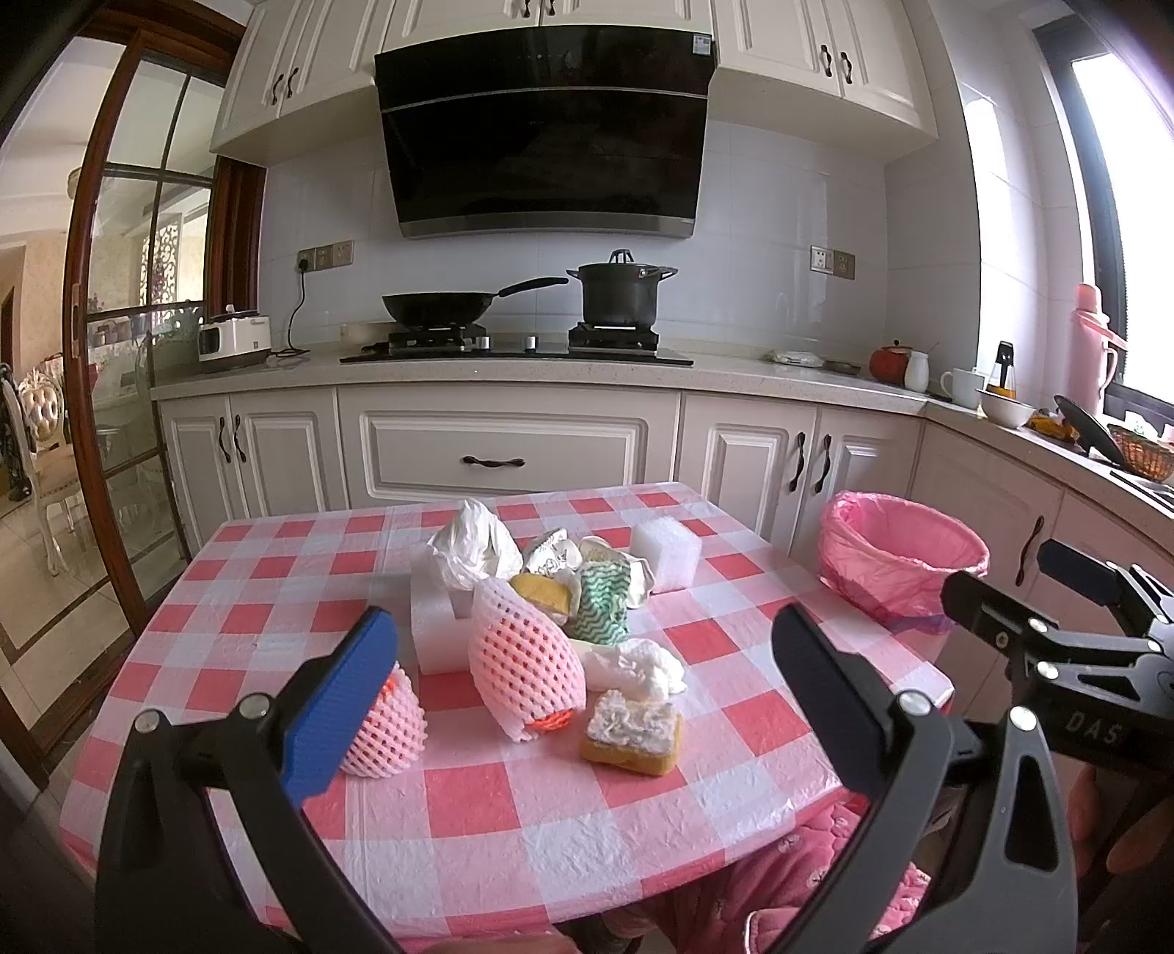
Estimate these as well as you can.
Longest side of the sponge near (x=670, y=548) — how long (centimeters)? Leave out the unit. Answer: 8.3
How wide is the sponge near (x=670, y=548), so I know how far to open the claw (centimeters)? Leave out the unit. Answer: 5.8
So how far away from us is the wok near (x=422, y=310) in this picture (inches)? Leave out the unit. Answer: 39.2
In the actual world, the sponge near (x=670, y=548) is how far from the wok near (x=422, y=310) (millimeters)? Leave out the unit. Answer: 876
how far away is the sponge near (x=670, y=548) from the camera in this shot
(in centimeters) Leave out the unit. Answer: 45.2
